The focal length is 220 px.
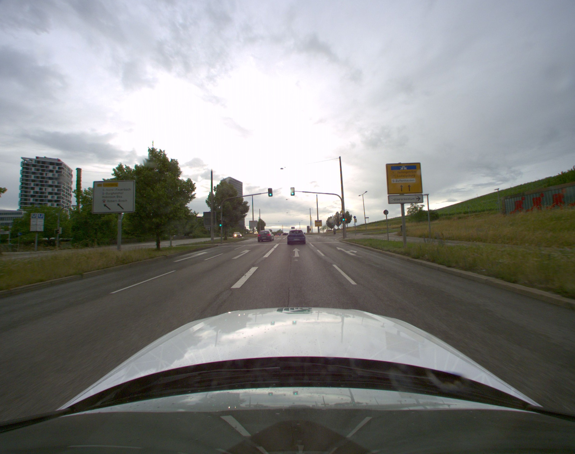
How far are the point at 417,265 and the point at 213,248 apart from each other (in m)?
17.3

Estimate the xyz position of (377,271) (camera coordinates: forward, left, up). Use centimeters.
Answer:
(718, -289, -151)

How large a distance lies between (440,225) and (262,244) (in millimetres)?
18604

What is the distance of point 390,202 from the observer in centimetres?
1234

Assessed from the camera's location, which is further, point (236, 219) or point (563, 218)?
point (236, 219)

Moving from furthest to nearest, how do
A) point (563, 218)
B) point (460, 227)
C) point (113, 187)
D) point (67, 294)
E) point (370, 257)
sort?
1. point (460, 227)
2. point (563, 218)
3. point (113, 187)
4. point (370, 257)
5. point (67, 294)

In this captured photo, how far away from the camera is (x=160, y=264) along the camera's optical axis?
36.7ft

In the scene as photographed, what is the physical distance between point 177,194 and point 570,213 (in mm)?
27097

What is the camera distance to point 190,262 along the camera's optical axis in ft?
36.9

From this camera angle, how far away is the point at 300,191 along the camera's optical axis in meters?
27.6

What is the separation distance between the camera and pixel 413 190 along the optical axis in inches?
486

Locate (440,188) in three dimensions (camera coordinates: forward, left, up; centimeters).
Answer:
(1174, -815, 199)

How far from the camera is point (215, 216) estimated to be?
32.0m

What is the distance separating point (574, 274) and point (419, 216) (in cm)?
5802

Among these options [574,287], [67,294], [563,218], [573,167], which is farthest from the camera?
[573,167]

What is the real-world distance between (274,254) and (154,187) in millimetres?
11812

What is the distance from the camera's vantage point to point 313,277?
262 inches

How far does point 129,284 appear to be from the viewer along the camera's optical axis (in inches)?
263

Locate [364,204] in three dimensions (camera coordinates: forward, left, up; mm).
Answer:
(46522, -15787, 4570)

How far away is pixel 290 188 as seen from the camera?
1071 inches

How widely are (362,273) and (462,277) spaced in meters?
2.70

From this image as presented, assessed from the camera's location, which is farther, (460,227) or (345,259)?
(460,227)

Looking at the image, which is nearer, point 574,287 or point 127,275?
point 574,287
